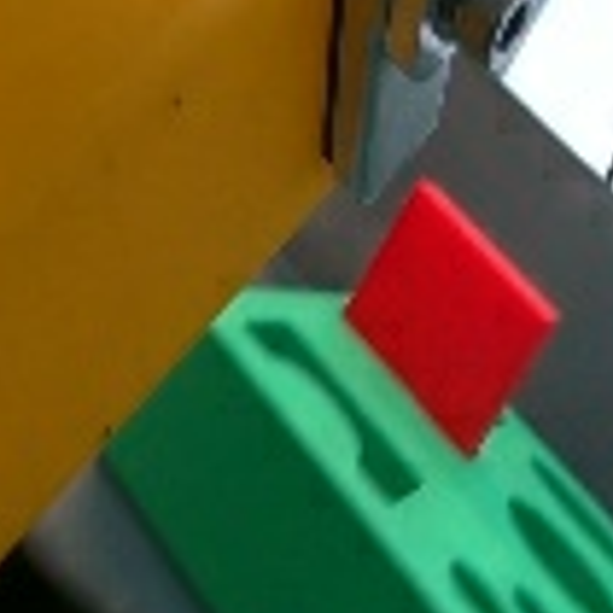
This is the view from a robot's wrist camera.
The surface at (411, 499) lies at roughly 11.0 inches from the camera.
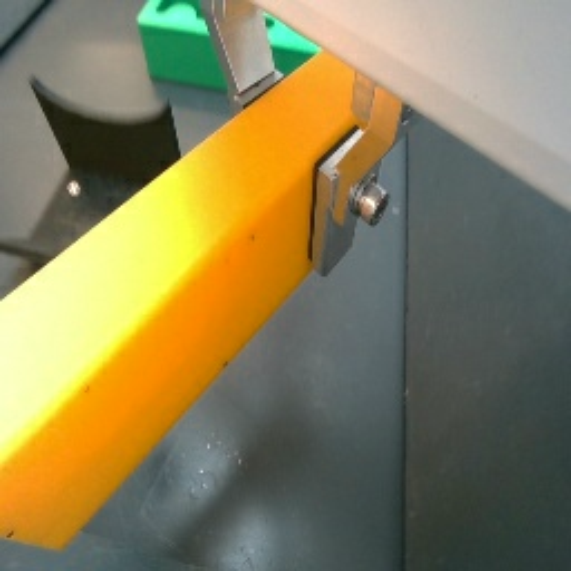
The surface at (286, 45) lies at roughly 14.0 inches from the camera.
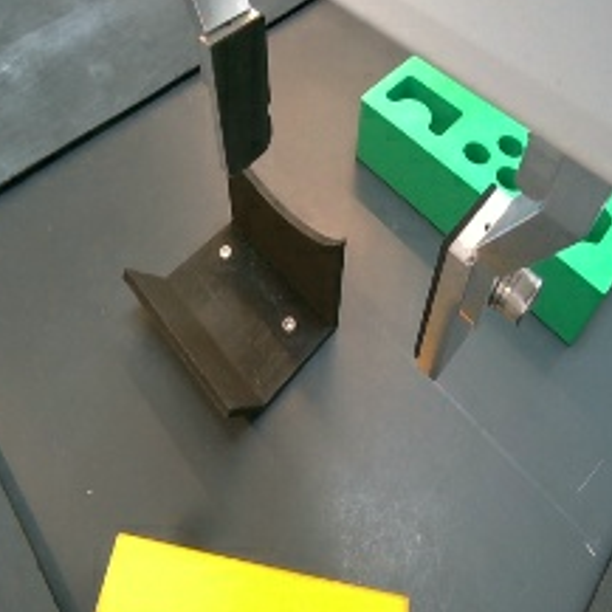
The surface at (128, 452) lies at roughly 11.6 inches from the camera.
